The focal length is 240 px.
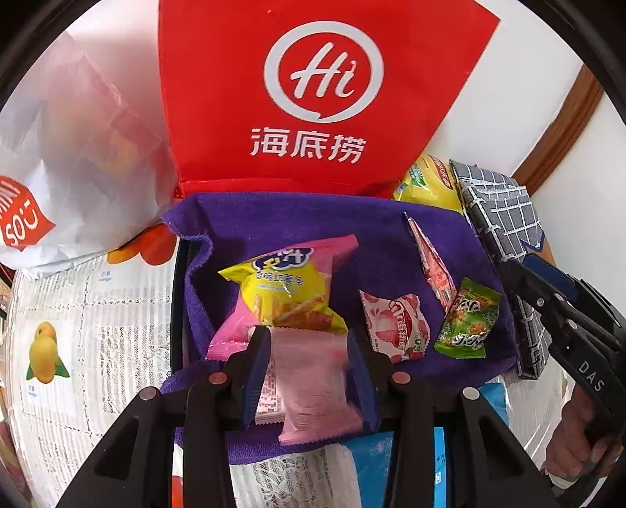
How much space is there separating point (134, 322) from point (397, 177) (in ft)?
0.93

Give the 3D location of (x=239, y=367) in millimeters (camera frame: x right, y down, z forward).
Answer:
(-24, 33, 77)

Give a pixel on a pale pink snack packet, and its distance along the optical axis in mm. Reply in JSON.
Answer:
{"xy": [313, 383], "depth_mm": 130}

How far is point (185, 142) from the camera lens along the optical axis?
14.9 centimetres

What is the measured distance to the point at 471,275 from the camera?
24.7 centimetres

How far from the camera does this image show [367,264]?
236 millimetres

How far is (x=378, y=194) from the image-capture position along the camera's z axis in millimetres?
241

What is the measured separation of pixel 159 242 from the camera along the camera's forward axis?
0.20 m

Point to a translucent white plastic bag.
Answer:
[59, 156]

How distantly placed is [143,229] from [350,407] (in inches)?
9.48

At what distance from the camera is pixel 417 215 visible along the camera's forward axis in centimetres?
25.4

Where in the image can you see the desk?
[78, 305]

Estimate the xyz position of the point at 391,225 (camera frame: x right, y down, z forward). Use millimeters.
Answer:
(93, -52, 256)

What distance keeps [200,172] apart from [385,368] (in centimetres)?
19.8

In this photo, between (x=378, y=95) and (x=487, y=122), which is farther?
(x=487, y=122)

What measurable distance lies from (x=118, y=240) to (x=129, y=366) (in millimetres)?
119

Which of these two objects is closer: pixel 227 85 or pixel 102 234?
pixel 227 85

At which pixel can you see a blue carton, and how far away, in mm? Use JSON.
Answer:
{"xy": [372, 461], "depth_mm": 103}

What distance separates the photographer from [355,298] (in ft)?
0.71

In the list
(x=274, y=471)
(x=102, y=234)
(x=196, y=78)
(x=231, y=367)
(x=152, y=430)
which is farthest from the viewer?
(x=102, y=234)

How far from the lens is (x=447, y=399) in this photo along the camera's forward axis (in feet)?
0.20
